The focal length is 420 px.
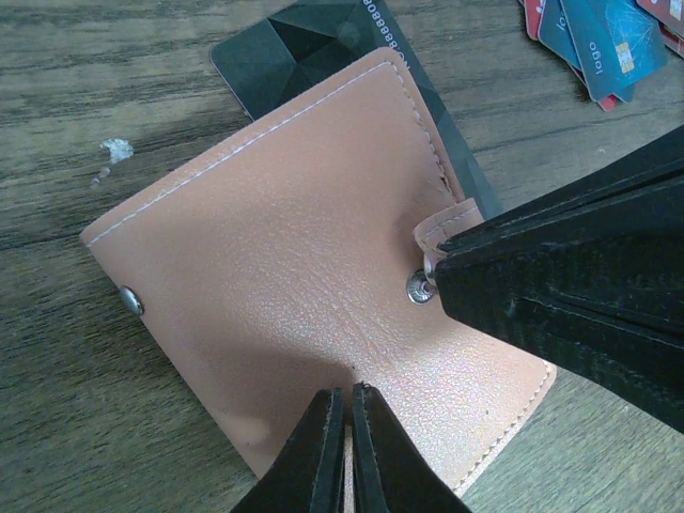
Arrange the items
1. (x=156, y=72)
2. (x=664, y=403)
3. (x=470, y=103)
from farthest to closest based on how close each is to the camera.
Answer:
(x=470, y=103) → (x=156, y=72) → (x=664, y=403)

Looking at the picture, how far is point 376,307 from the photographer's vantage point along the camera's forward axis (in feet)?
0.317

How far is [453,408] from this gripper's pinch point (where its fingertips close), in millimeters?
28

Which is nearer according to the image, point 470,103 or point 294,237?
point 294,237

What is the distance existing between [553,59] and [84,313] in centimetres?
16.6

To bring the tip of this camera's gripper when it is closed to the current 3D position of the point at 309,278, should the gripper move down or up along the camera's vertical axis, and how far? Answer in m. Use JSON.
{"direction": "up", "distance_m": 0.031}

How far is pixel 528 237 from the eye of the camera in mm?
72

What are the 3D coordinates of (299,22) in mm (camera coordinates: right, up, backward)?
(-12, 62, -109)

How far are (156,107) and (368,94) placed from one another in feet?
0.158

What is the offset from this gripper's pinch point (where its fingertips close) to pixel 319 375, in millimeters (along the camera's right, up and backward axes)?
(-7, 9, 2)

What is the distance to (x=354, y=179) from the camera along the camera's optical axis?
0.093 meters

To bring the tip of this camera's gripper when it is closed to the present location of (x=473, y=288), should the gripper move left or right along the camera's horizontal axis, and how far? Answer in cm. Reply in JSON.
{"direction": "right", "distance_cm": 2.5}

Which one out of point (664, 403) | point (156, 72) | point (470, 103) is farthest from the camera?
point (470, 103)

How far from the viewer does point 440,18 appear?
0.128 m

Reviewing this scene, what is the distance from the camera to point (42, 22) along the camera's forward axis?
8.6 cm

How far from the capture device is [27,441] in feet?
0.276

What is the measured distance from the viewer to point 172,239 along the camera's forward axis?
0.081 m

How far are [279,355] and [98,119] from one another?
64mm

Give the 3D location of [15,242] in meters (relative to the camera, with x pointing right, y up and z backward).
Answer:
(-0.067, 0.004, -0.083)

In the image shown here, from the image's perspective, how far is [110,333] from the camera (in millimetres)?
90

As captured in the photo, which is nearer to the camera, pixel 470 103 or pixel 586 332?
pixel 586 332

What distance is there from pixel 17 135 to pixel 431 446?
0.115 m

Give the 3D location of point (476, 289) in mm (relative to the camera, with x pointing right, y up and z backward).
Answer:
(26, -6, -83)

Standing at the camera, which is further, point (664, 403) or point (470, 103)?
point (470, 103)

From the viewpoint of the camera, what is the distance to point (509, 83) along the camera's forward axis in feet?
0.459

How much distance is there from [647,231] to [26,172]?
0.110m

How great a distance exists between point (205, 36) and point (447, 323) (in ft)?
0.297
